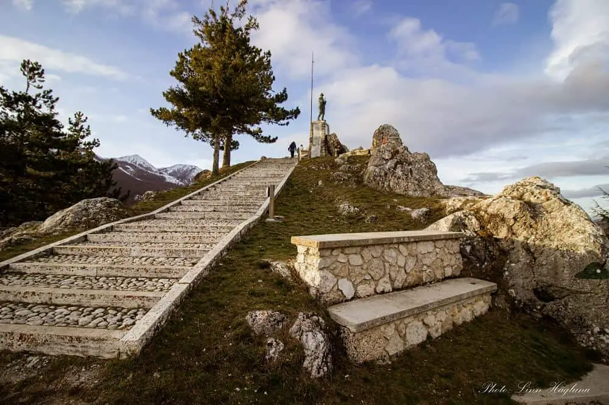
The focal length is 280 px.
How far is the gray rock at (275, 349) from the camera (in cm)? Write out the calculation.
Edge pixels: (274, 337), (274, 361)
Real size ≈ 31.2 cm
Size in the image = 361 - 337 = 24 px
Depth = focal length × real size / size in the image = 280 × 31.2 / 24 = 364.0 cm
